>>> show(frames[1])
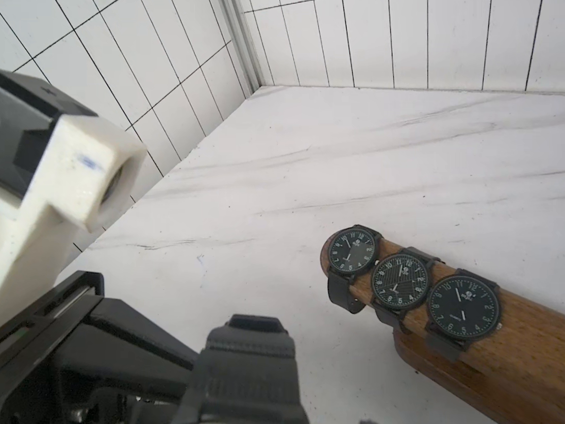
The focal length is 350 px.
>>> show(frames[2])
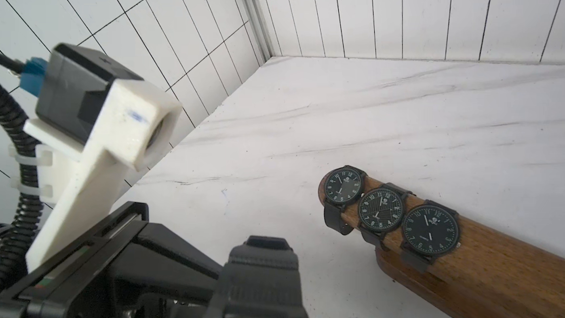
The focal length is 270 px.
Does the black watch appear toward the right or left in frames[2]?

right

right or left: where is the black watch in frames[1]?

right

